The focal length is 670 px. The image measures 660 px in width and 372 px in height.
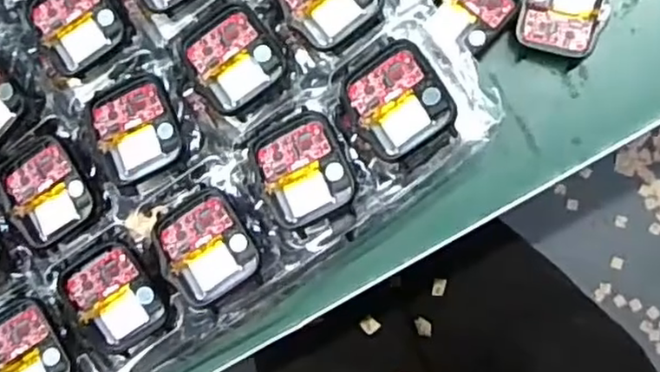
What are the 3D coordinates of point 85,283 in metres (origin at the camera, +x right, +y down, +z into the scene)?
(-0.104, 0.041, 0.281)

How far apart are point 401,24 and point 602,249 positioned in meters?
0.83

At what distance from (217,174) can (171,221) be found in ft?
0.09

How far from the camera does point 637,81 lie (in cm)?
32.1

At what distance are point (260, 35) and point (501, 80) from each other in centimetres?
12.2

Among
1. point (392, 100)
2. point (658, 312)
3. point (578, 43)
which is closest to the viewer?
point (392, 100)

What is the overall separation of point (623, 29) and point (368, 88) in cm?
13.7

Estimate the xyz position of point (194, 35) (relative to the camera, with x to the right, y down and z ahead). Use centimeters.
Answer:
(-5.9, -6.5, 28.7)

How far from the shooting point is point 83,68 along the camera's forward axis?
0.29 meters

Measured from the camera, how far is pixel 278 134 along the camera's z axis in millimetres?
279

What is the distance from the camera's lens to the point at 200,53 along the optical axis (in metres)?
0.28

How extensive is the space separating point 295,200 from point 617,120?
0.16 metres

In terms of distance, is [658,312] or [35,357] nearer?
[35,357]

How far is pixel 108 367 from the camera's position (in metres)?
0.29

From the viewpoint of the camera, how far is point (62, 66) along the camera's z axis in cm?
29.1

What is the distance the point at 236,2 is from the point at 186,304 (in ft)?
0.43

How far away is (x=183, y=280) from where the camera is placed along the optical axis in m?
0.28

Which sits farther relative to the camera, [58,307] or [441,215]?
[441,215]

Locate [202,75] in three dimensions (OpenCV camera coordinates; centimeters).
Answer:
(-5.4, -4.7, 28.2)

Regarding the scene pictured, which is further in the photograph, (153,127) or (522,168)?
(522,168)

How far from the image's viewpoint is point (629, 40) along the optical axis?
32.3 centimetres

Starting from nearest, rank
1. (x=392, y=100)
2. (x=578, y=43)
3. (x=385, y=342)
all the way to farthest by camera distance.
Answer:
1. (x=392, y=100)
2. (x=578, y=43)
3. (x=385, y=342)

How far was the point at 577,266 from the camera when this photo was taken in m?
1.01
